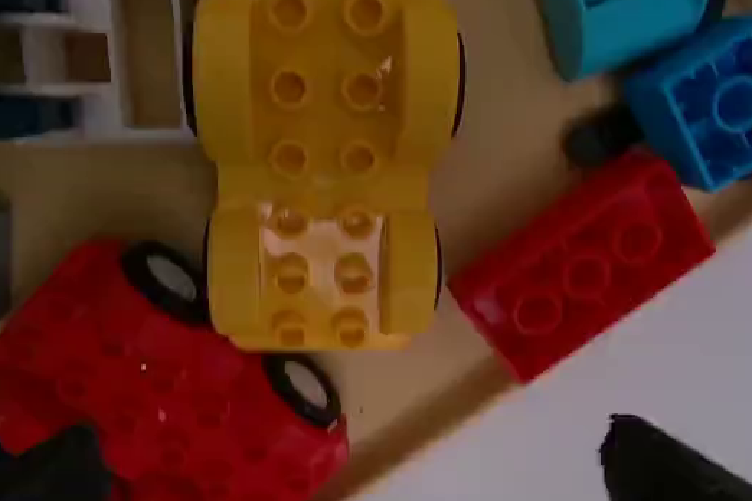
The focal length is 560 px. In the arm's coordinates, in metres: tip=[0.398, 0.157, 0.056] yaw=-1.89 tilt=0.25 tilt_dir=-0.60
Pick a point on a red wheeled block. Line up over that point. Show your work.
Red wheeled block: at (169, 399)
Where the gripper would land: (342, 343)
Offset right in the image ≈ -0.045 m
Offset up in the image ≈ -0.016 m
Image right, in the arm's axes = (cos(yaw), sin(yaw)) = (cos(-1.89), sin(-1.89)) = (-0.314, -0.949)
Image up, in the arm's axes = (-sin(yaw), cos(yaw)) = (0.949, -0.314)
Move = offset right × image right + offset up × image up = -0.045 × (-0.314, -0.949) + (-0.016) × (0.949, -0.314) = (-0.001, 0.048) m
New position = tip + move = (0.398, 0.157) + (-0.001, 0.048) = (0.397, 0.205) m
Length of the move = √((-0.001)² + 0.048²) = 0.048 m
Lined up before moving (within 0.02 m)? 0.048 ≥ 0.02, so no
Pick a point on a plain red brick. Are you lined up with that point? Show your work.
Plain red brick: at (588, 267)
Where the gripper would land: (342, 343)
Offset right in the image ≈ 0.068 m
Offset up in the image ≈ 0.015 m
Image right, in the arm's axes = (cos(yaw), sin(yaw)) = (cos(-1.89), sin(-1.89)) = (-0.314, -0.949)
Image up, in the arm's axes = (-sin(yaw), cos(yaw)) = (0.949, -0.314)
Move = offset right × image right + offset up × image up = 0.068 × (-0.314, -0.949) + 0.015 × (0.949, -0.314) = (-0.007, -0.069) m
New position = tip + move = (0.398, 0.157) + (-0.007, -0.069) = (0.391, 0.088) m
Length of the move = √((-0.007)² + (-0.069)²) = 0.069 m
Lined up (within 0.02 m)? 0.069 ≥ 0.02, so no
